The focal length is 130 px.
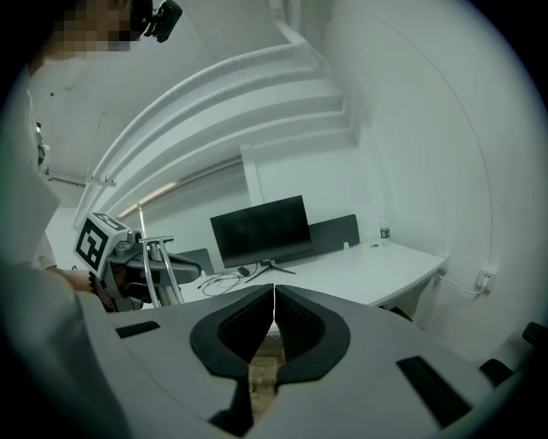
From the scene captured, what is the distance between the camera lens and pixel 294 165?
964 millimetres

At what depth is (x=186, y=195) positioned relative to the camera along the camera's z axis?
1255 mm

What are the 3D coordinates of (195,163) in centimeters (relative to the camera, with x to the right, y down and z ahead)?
(-75.6, -53.0, 107.5)

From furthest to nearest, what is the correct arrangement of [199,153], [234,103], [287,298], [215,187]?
[215,187] → [199,153] → [234,103] → [287,298]

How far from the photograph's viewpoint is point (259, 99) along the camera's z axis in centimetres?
83.8

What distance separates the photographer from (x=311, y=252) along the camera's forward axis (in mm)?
922

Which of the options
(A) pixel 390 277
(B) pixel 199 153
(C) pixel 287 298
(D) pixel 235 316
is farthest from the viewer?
(B) pixel 199 153

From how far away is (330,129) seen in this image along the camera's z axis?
3.035 feet

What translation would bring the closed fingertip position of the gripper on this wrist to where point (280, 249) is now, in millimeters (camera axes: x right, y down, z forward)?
(42, 136, 684)

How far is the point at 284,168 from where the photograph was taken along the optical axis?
97.1 cm

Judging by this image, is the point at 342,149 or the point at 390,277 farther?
the point at 342,149

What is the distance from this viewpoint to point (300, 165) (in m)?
0.959

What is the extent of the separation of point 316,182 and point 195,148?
1.143 m

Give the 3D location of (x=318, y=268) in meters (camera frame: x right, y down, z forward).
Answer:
(0.267, 0.303, 0.733)

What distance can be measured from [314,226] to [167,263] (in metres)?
0.883

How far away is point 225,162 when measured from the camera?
117.5 cm

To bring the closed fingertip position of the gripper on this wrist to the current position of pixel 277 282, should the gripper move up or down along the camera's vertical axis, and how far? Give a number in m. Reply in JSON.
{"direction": "down", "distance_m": 0.311}

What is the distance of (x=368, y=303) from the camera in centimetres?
35.4

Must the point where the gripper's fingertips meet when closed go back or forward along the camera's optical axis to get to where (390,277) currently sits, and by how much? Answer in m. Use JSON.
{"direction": "forward", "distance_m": 0.323}

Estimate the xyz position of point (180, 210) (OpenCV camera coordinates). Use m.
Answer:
(-1.059, -0.092, 1.267)

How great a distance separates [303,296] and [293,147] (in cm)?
108.3

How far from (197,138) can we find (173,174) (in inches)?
18.69

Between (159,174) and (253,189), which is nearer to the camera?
(253,189)

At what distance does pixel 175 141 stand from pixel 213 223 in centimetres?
91.4

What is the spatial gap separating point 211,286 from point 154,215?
4.361ft

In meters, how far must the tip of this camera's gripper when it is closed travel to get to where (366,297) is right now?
0.509
